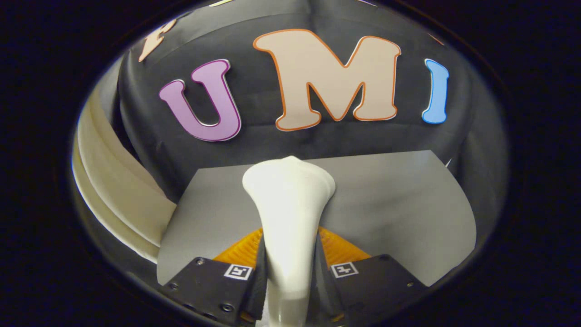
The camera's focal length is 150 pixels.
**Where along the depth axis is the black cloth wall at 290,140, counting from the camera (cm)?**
43.5 cm

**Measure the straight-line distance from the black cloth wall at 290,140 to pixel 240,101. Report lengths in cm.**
20.0 cm

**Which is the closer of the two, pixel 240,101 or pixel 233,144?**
Pixel 240,101

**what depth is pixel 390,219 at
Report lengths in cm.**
19.7 cm

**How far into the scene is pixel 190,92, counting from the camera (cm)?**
29.2 cm

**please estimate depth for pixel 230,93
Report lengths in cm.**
31.6 cm

